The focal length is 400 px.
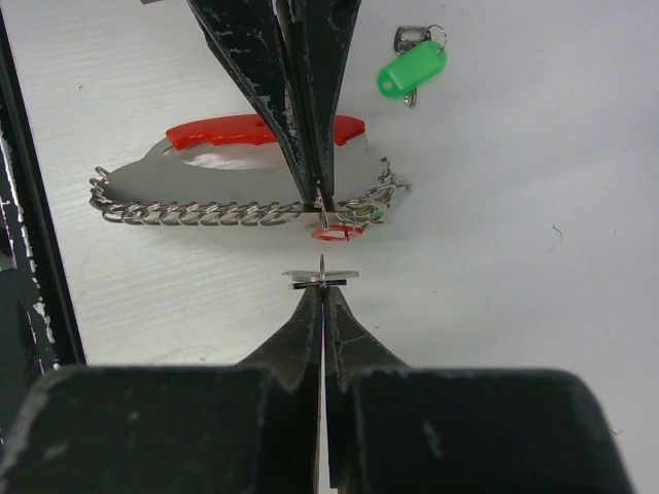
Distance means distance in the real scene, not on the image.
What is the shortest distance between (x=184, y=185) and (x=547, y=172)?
0.743 feet

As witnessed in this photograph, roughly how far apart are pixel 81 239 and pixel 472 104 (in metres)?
0.255

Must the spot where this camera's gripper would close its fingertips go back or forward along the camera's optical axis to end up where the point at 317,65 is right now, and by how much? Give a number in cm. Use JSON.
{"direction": "back", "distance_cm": 3.3}

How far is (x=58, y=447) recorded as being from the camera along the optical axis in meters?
0.031

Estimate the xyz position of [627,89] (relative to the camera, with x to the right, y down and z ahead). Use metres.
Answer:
(0.204, -0.109, 0.272)

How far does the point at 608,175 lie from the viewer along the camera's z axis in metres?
0.268

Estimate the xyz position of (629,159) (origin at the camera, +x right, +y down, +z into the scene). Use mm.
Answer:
(204, -61, 270)

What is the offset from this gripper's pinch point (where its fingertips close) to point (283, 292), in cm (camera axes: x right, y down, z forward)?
(-2.6, 1.0, 9.4)

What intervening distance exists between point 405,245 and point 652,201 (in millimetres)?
176

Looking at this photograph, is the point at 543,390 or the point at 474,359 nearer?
the point at 543,390

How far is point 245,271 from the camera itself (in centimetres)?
24.2

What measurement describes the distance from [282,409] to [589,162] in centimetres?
29.8

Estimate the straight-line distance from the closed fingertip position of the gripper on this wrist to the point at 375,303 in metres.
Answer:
0.105

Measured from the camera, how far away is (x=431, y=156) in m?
0.256

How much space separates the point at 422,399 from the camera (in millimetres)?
33

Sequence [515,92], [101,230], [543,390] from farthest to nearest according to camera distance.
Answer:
[515,92], [101,230], [543,390]

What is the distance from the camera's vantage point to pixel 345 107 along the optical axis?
9.92 inches

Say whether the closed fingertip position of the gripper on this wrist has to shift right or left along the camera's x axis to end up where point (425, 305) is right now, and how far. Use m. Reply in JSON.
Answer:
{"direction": "right", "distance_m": 0.062}

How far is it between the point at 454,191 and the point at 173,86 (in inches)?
7.32

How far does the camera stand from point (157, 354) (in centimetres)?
23.5

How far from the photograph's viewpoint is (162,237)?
0.238 m

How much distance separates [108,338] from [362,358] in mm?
205

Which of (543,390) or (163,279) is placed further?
(163,279)

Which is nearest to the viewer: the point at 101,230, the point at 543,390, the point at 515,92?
the point at 543,390

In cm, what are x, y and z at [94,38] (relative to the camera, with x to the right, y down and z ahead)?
(-14.1, -12.6, 23.9)

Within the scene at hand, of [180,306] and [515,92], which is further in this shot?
[515,92]

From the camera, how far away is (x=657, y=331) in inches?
10.52
